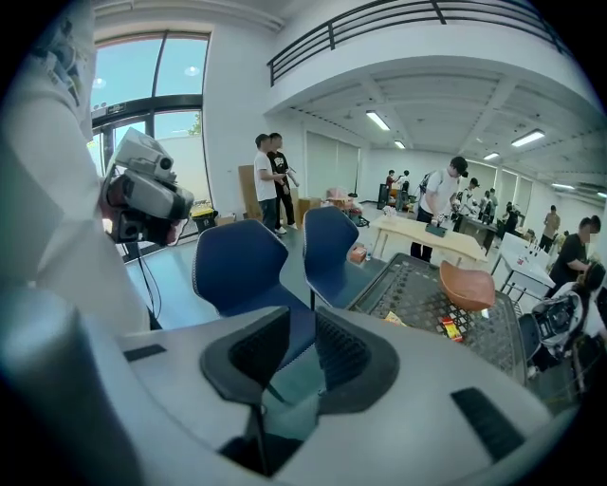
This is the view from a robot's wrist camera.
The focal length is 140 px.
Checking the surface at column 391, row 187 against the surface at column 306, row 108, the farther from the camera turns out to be the surface at column 391, row 187.
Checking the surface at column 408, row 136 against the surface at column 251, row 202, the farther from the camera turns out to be the surface at column 408, row 136.
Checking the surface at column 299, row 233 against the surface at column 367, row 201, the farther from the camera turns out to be the surface at column 367, row 201.
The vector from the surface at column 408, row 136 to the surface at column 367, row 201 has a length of 3.23 metres.
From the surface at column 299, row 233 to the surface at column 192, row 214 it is 2.06 metres.
